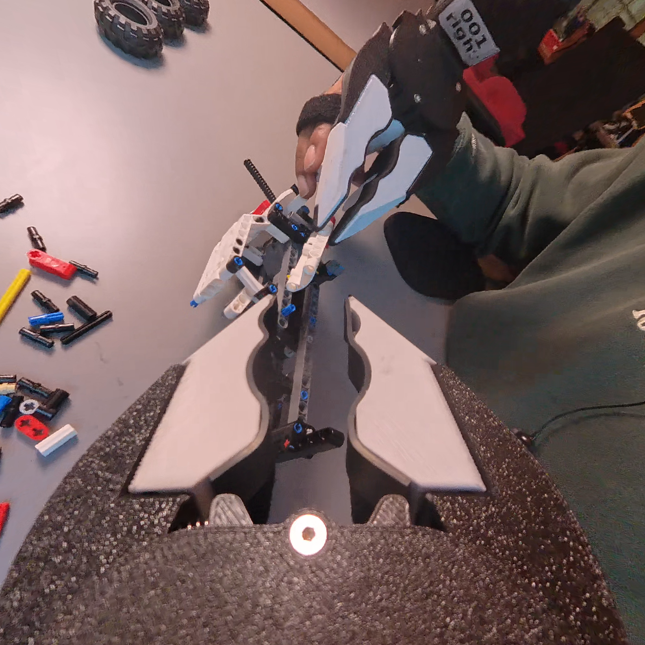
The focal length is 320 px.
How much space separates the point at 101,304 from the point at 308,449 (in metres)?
0.165

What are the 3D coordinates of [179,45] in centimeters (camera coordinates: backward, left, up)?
(-35.7, 15.7, 30.0)

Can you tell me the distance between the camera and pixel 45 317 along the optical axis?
0.590ft

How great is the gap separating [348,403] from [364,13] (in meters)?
0.779

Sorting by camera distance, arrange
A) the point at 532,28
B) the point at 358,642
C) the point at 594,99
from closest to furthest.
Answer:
the point at 358,642 → the point at 532,28 → the point at 594,99

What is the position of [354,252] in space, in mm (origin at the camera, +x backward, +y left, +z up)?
(-372, -36, 79)

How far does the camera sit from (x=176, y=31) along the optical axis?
0.346 metres

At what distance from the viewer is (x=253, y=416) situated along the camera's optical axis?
0.077m

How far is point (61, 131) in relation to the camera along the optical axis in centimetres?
24.0

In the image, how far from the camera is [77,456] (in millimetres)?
165

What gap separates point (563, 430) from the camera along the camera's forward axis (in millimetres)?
252

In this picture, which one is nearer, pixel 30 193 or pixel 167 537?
pixel 167 537

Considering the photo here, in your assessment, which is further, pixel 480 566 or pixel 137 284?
pixel 137 284

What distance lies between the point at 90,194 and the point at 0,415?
15.9 cm

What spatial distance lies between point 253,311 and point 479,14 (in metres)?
0.226

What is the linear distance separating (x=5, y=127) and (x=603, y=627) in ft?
1.175

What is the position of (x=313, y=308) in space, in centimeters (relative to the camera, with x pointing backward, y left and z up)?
(-21.7, 0.7, 0.8)

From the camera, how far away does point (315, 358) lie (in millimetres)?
277

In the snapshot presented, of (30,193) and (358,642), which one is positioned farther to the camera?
(30,193)

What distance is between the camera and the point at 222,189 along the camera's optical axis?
0.303 metres

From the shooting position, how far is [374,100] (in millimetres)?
208

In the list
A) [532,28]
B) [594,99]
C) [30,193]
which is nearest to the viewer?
[532,28]
